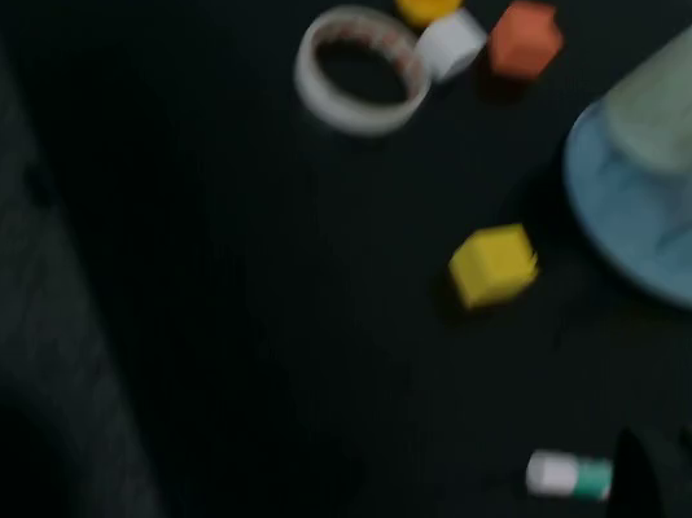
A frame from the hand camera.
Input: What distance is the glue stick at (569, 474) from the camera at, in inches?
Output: The camera is 18.1 in from the glue stick at (569, 474).
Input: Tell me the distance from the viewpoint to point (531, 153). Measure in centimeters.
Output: Looks like 56.5 cm.
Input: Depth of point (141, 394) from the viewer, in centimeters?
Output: The camera is 40.5 cm from point (141, 394).
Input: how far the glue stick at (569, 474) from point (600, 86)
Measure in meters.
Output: About 0.317 m apart.
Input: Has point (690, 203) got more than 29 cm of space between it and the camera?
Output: yes
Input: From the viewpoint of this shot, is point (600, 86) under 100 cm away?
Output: yes
